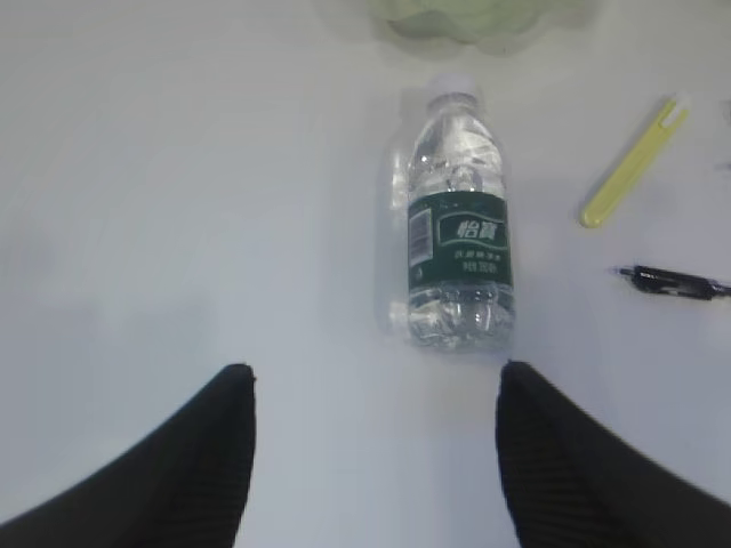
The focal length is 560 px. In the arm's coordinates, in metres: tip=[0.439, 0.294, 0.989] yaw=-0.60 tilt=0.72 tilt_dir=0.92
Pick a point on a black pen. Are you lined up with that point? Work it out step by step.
Black pen: at (651, 280)
Where the gripper would land if lowered straight down: (353, 439)
Error right in the picture: about 0.187 m
Error up in the picture: about 0.097 m
Picture right, in the arm's axes = (cos(yaw), sin(yaw)) = (cos(-0.60), sin(-0.60)) = (0.825, -0.565)
Picture up, in the arm's axes = (-sin(yaw), cos(yaw)) = (0.565, 0.825)
Move = error right * picture right + error up * picture up = 0.187 * (0.825, -0.565) + 0.097 * (0.565, 0.825) = (0.209, -0.026) m
Target = tip + move = (0.439, 0.294) + (0.209, -0.026) = (0.648, 0.268) m
Length of the move = sqrt(0.209^2 + (-0.026)^2) = 0.211 m
Lined up (within 0.02 m)? 0.211 >= 0.02, so no
